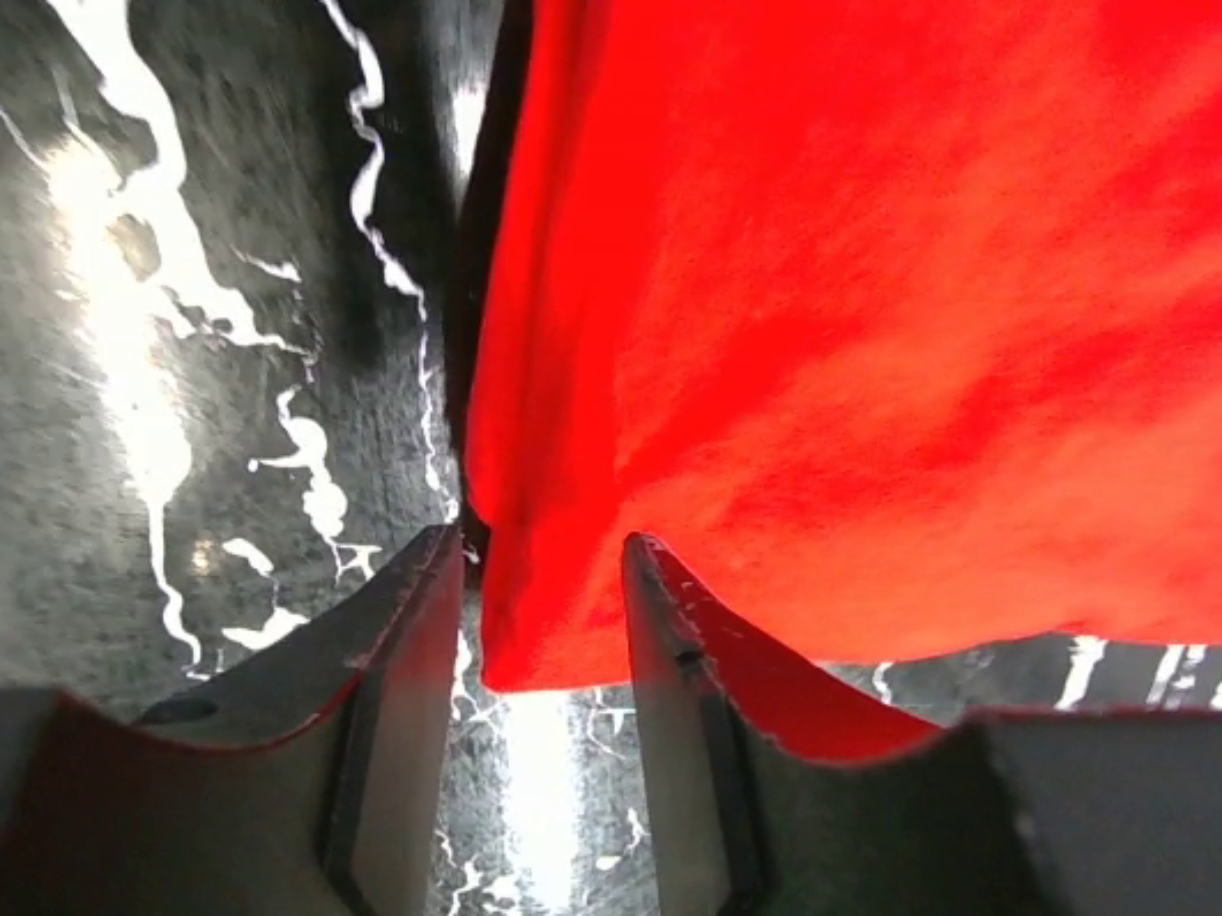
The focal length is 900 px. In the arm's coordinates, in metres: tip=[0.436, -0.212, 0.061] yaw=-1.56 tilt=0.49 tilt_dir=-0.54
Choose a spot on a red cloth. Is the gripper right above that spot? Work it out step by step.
Red cloth: at (889, 279)
Going straight down, the gripper lands at: (505, 473)
Offset right in the image ≈ 0.073 m
Offset up in the image ≈ 0.035 m
Image right, in the arm's axes = (cos(yaw), sin(yaw)) = (cos(-1.56), sin(-1.56)) = (0.011, -1.000)
Image up, in the arm's axes = (-sin(yaw), cos(yaw)) = (1.000, 0.011)
Move = offset right × image right + offset up × image up = 0.073 × (0.011, -1.000) + 0.035 × (1.000, 0.011) = (0.036, -0.073) m
Goal = tip + move = (0.436, -0.212) + (0.036, -0.073) = (0.472, -0.285) m
Distance to move = √(0.036² + (-0.073)²) = 0.081 m
Lined up (within 0.02 m)? 0.081 ≥ 0.02, so no
